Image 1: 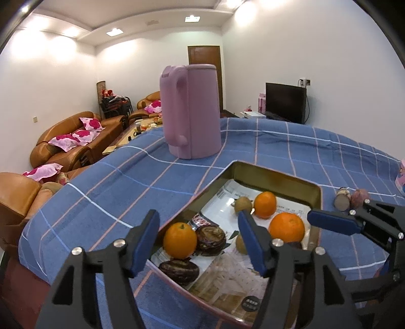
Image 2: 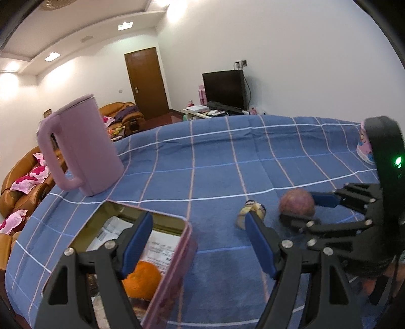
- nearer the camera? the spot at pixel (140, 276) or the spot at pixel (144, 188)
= spot at pixel (140, 276)
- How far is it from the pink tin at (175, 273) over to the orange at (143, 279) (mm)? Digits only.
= 33
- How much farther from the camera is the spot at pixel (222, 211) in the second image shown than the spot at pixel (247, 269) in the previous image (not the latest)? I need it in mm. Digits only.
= 81
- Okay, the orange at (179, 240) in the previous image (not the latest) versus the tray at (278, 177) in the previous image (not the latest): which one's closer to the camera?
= orange
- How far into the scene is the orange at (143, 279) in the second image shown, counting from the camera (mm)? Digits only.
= 116
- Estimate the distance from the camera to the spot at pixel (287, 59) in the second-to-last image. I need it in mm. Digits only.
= 1320
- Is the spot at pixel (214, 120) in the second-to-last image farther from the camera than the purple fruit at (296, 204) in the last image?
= yes
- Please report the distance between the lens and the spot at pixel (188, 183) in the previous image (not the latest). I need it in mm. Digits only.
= 281
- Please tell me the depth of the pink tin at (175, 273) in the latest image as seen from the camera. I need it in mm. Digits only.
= 122
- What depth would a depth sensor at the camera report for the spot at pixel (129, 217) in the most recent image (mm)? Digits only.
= 223
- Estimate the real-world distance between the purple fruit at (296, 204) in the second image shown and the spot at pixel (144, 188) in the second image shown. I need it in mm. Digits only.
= 258
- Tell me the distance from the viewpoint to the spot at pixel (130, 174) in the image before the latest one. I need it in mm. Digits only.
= 297
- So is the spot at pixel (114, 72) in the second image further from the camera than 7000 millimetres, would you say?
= no
